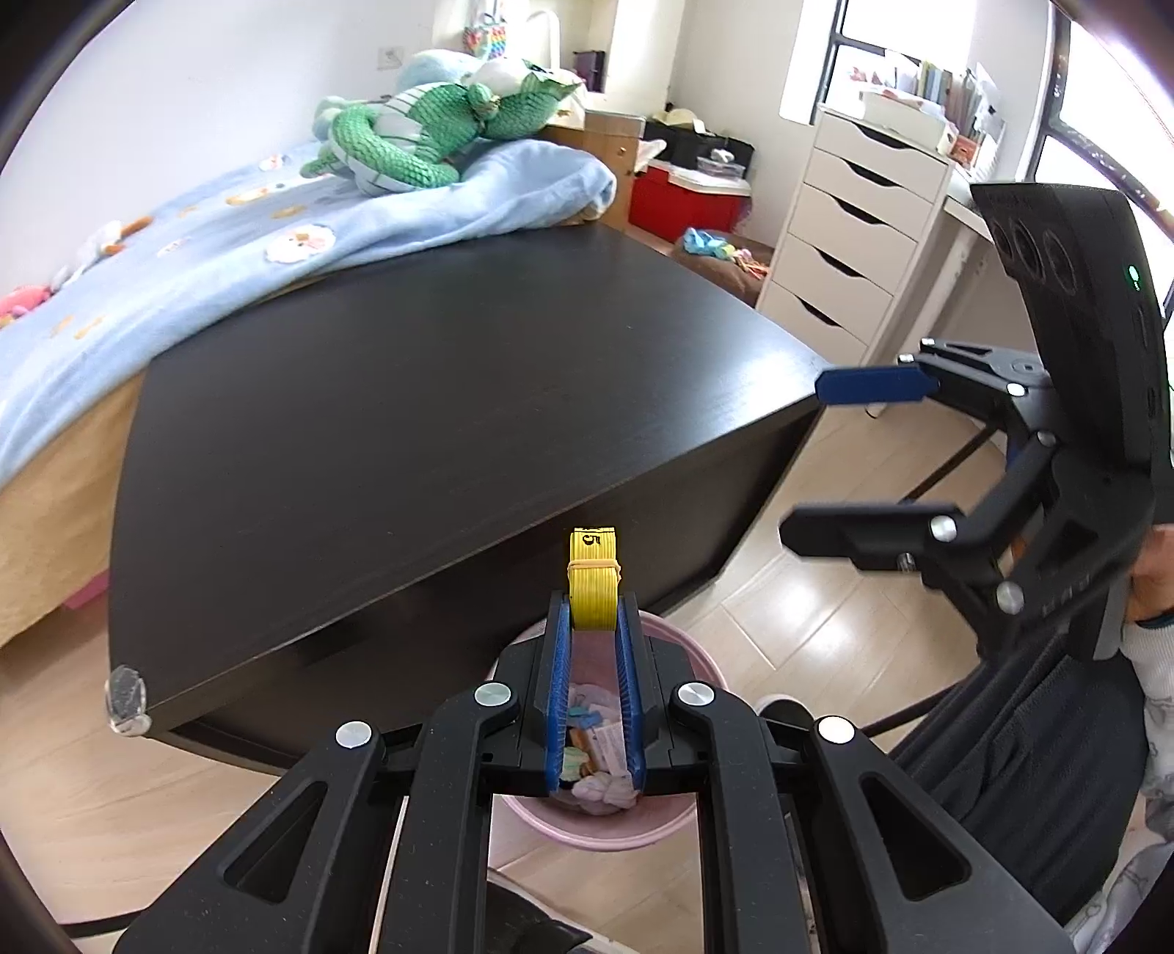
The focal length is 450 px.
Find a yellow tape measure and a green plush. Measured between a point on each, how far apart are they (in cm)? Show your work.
Yellow tape measure: at (593, 571), depth ~ 11.6 cm
Green plush: at (393, 144), depth ~ 41.6 cm
Offset across the image ~ 55.2 cm
Depth offset = 41.6 - 11.6 = 30.0 cm
Distance = sqrt(offset across the image**2 + depth offset**2) = sqrt(55.2**2 + 30.0**2) = 62.8 cm
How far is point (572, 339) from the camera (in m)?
0.332
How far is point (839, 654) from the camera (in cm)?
59.4
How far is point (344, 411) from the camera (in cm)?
26.0
